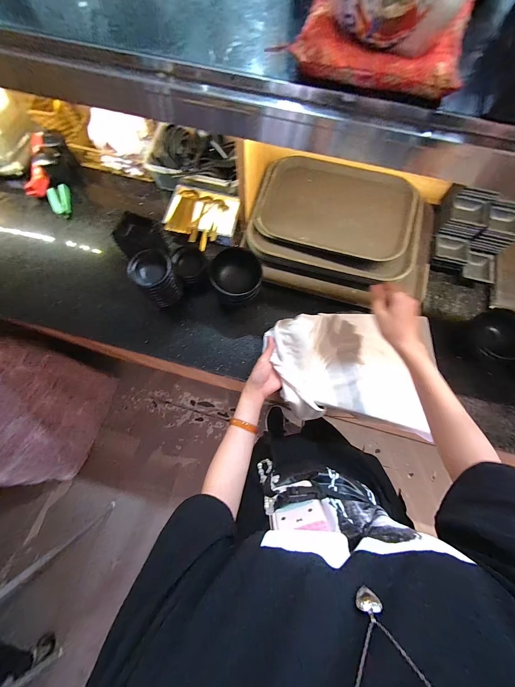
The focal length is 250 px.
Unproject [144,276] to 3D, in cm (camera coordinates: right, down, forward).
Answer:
(-22.8, -13.6, 50.0)

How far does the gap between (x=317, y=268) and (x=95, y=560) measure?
1.533m

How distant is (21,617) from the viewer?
928 mm

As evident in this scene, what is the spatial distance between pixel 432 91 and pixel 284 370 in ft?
1.483

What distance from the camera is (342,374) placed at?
1.823 feet

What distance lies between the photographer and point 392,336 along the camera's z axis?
1.447ft

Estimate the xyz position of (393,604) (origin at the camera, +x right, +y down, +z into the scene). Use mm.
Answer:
(104, 199, 189)

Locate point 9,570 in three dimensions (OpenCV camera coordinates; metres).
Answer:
(-1.118, 1.026, 1.120)

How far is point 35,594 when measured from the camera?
0.961 metres

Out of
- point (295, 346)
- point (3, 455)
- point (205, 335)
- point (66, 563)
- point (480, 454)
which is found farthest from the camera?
point (66, 563)

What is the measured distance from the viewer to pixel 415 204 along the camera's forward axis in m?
0.584

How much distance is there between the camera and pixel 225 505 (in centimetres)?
39.3

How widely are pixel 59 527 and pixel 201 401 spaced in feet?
2.929

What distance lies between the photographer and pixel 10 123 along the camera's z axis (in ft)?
2.013

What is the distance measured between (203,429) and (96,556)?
2.308 feet

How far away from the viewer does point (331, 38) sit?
29.6 cm

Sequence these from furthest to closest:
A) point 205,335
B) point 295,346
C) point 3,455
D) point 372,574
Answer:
point 3,455 → point 205,335 → point 295,346 → point 372,574

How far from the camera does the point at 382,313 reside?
1.487ft

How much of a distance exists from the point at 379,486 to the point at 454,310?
44.0 centimetres

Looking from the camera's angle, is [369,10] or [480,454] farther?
[480,454]

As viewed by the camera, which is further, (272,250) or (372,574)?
(272,250)

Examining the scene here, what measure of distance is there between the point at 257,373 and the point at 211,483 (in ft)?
0.708

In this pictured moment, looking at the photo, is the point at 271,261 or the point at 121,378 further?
the point at 121,378
